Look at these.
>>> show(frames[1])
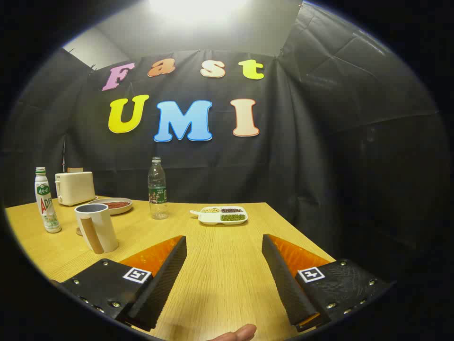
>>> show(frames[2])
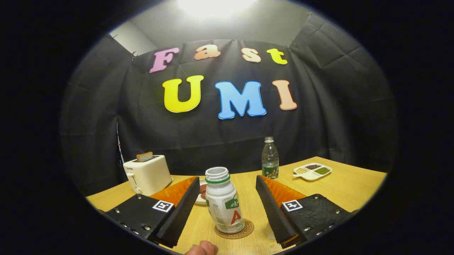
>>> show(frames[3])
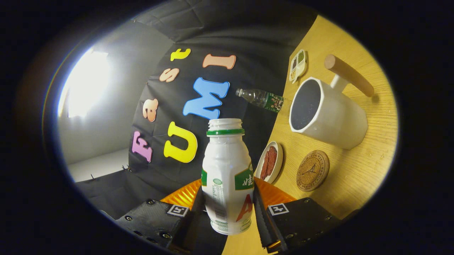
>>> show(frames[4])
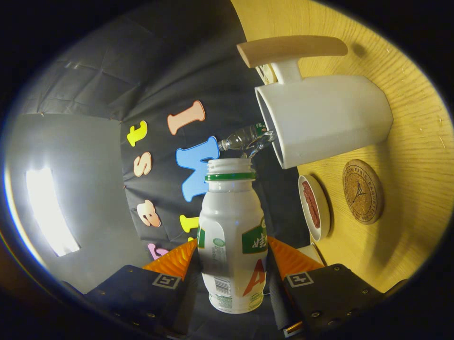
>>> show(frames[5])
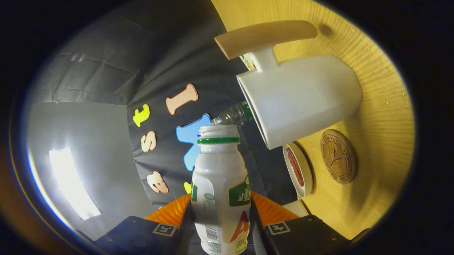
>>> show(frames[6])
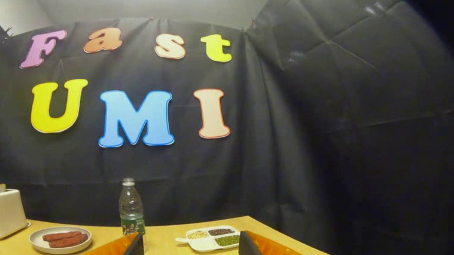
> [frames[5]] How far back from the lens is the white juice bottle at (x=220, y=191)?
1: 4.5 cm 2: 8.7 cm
2: 8.7 cm
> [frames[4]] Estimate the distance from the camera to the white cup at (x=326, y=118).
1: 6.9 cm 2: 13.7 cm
1: 6.9 cm
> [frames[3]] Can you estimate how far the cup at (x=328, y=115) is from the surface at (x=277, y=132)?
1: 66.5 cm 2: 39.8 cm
2: 39.8 cm
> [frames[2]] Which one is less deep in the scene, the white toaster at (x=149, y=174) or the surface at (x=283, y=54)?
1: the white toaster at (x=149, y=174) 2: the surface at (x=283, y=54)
1: the white toaster at (x=149, y=174)
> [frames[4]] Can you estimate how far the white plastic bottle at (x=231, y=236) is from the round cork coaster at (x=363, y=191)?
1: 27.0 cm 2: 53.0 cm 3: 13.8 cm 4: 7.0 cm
3: 13.8 cm
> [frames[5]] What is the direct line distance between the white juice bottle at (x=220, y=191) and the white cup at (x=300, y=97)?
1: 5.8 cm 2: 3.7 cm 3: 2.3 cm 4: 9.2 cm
4: 9.2 cm
